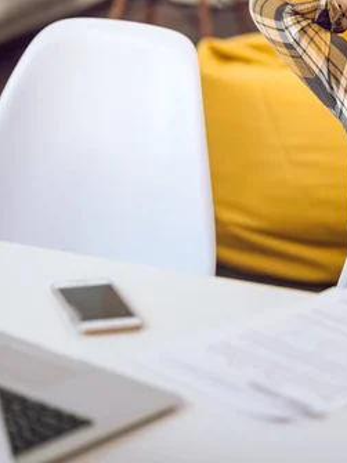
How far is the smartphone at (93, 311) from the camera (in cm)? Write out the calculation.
Opposite edges: (53, 286), (143, 325)
Actual size parallel to the image plane ≈ 11.9 cm
Apparent size = √((143 - 53)² + (325 - 286)²) = 98 px
Focal length ≈ 2280 px
Depth = focal length · actual size / apparent size = 2280 · 11.9 / 98 = 276.9 cm
